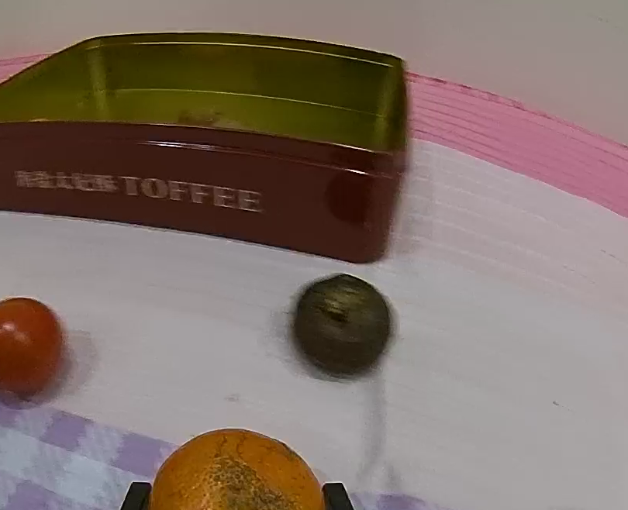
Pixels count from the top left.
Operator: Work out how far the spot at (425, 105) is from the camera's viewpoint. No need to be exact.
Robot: Depth: 37cm.
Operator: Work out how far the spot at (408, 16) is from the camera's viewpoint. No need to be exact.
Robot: Depth: 40cm.
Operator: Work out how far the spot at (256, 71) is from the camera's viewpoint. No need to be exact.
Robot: Depth: 33cm.
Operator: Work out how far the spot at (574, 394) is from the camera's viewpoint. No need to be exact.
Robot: Depth: 16cm.
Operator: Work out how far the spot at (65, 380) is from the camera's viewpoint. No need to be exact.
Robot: Depth: 14cm.
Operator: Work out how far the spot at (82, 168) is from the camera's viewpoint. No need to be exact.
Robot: Depth: 19cm.
